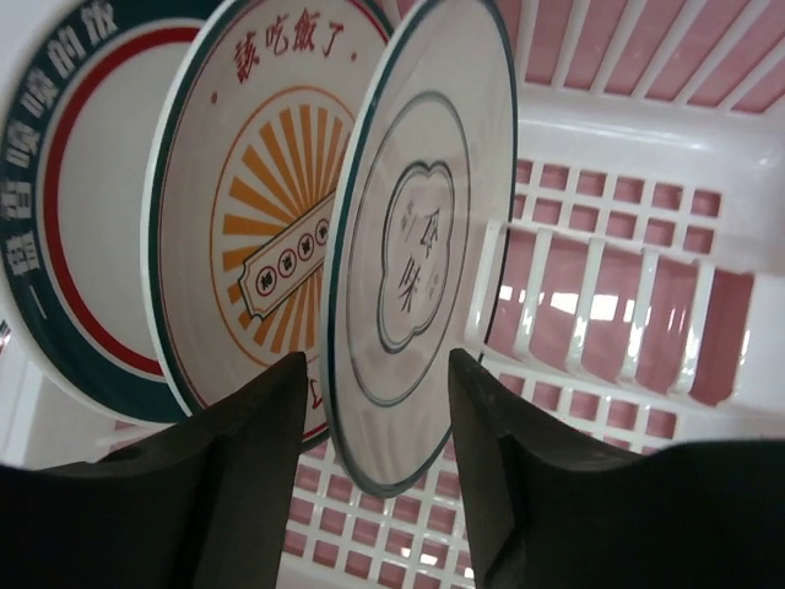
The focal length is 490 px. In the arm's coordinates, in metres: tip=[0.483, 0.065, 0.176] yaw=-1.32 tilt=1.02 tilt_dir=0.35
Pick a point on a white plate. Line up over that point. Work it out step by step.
White plate: pixel (417, 246)
Spot straight below the gripper: (377, 360)
Offset right in the image: about 0.009 m
Offset up in the image: about 0.042 m
Image right, in the arm's axes = (cos(yaw), sin(yaw)) = (cos(-1.32), sin(-1.32)) = (0.248, -0.969)
Image up, in the arm's axes = (-sin(yaw), cos(yaw)) = (0.969, 0.248)
Move = offset right * image right + offset up * image up = 0.009 * (0.248, -0.969) + 0.042 * (0.969, 0.248) = (0.043, 0.002) m
New position = tip + move = (0.483, 0.065) + (0.043, 0.002) = (0.526, 0.067) m
Distance to move = sqrt(0.043^2 + 0.002^2) = 0.043 m
Lined up to begin with (within 0.02 m)? 0.043 >= 0.02, so no
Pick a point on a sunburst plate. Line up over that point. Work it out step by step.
Sunburst plate: pixel (271, 234)
Spot straight below the gripper: (377, 360)
Offset right in the image: about -0.042 m
Offset up in the image: about 0.046 m
Image right, in the arm's axes = (cos(yaw), sin(yaw)) = (cos(-1.32), sin(-1.32)) = (0.248, -0.969)
Image up, in the arm's axes = (-sin(yaw), cos(yaw)) = (0.969, 0.248)
Move = offset right * image right + offset up * image up = -0.042 * (0.248, -0.969) + 0.046 * (0.969, 0.248) = (0.034, 0.052) m
New position = tip + move = (0.483, 0.065) + (0.034, 0.052) = (0.517, 0.117) m
Distance to move = sqrt(0.034^2 + 0.052^2) = 0.062 m
Lined up to begin with (within 0.02 m)? 0.062 >= 0.02, so no
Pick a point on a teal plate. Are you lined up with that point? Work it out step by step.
Teal plate: pixel (86, 209)
Spot straight below the gripper: (377, 360)
Offset right in the image: about -0.096 m
Offset up in the image: about 0.051 m
Image right, in the arm's axes = (cos(yaw), sin(yaw)) = (cos(-1.32), sin(-1.32)) = (0.248, -0.969)
Image up, in the arm's axes = (-sin(yaw), cos(yaw)) = (0.969, 0.248)
Move = offset right * image right + offset up * image up = -0.096 * (0.248, -0.969) + 0.051 * (0.969, 0.248) = (0.026, 0.106) m
New position = tip + move = (0.483, 0.065) + (0.026, 0.106) = (0.509, 0.171) m
Distance to move = sqrt(0.026^2 + 0.106^2) = 0.109 m
Lined up (within 0.02 m)? 0.109 >= 0.02, so no
